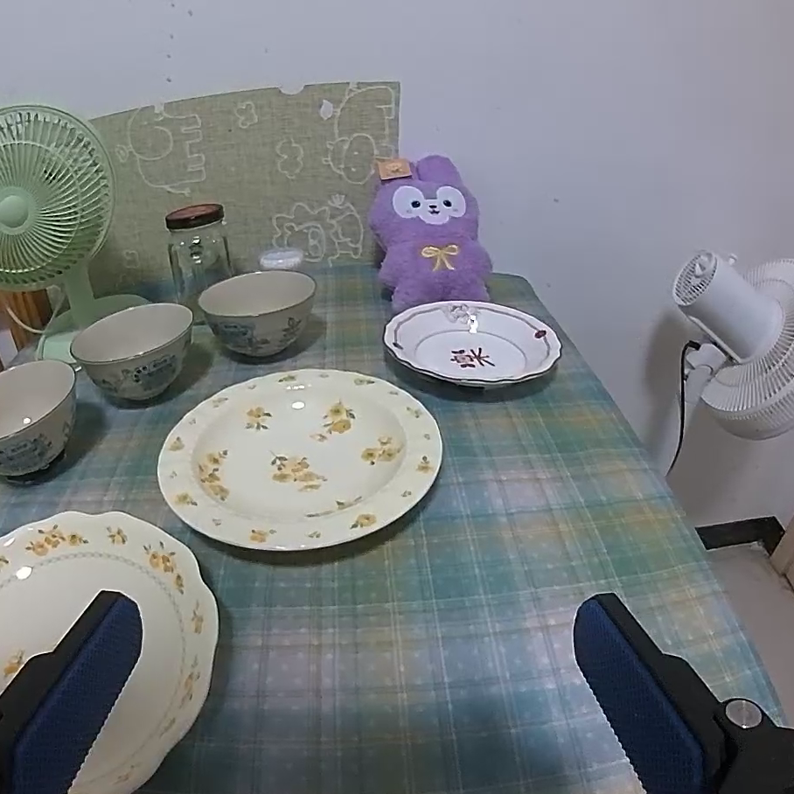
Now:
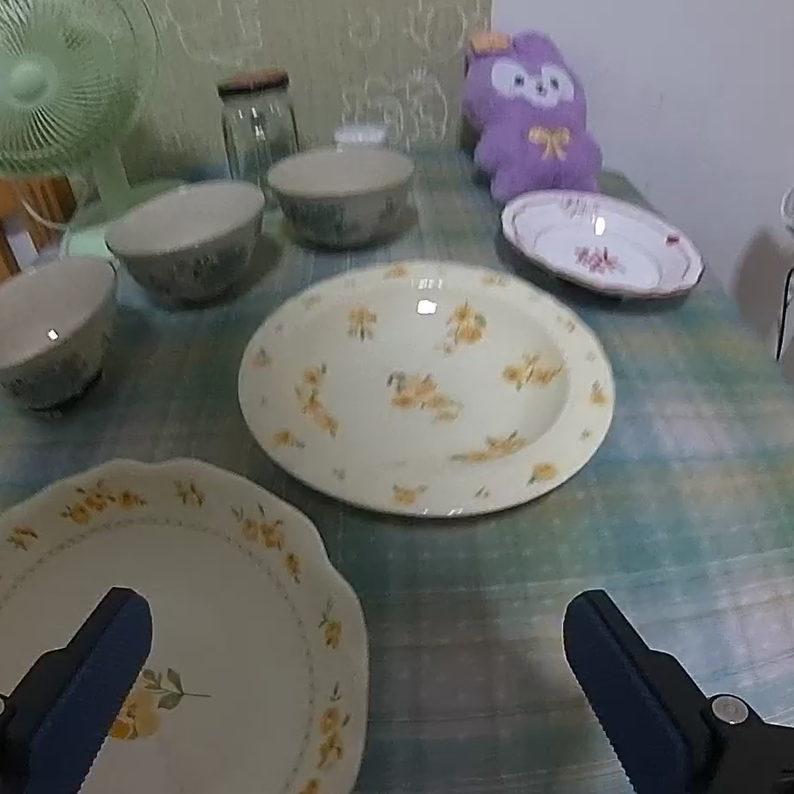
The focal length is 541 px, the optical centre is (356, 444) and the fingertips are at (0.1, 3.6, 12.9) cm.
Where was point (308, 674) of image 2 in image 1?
[181, 651]
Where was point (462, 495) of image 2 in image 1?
[300, 536]
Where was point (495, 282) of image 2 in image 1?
[364, 382]
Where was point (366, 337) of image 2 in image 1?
[261, 429]
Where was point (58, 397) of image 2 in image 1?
[29, 468]
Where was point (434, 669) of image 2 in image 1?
[278, 661]
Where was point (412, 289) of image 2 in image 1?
[299, 391]
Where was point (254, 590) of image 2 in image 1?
[153, 599]
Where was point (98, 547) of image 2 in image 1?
[50, 572]
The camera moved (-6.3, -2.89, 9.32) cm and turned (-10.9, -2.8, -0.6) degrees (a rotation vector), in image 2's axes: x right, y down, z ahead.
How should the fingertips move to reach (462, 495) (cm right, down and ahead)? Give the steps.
Same point in image 1: (300, 536)
Lens distortion: small
With the camera's turn undone = (300, 536) rotated by (10.9, 2.8, 0.6) degrees = (327, 432)
Disparity in x = 327 - 462 = -135 px
Pixels from centre = 327 - 356 = -29 px
Depth = (focal length · move right - pixels from centre · move ahead) / disparity = (541 · (-6.3) - (-29) · 9.32) / (-135) = (-3408.3 - (-270.28)) / (-135) = -3138.02 / (-135) = 23.2 cm
Right of the camera = (x - centre x) · depth / focal length = (462 - 356) · 23.2 / 541 = 4.5 cm
Down from the camera = (y - centre y) · depth / focal length = (495 - 444) · 23.2 / 541 = 2.2 cm
Offset = (right, down, depth) - fingertips = (4.5, 2.2, 23.2) - (0.1, 3.6, 12.9) = (4.4, -1.4, 10.3) cm
Would the fingertips close on that exact spot? no
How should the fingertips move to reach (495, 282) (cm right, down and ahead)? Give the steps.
Same point in image 1: (364, 382)
Lens distortion: too large to triangulate
Depth by eye ≈ 33.7 cm
Right of the camera ≈ 9.2 cm
Down from the camera ≈ -10.7 cm
Offset = (right, down, depth) - fingertips = (9.2, -10.7, 33.7) - (0.1, 3.6, 12.9) = (9.1, -14.3, 20.8) cm
Would the fingertips close on that exact spot? no
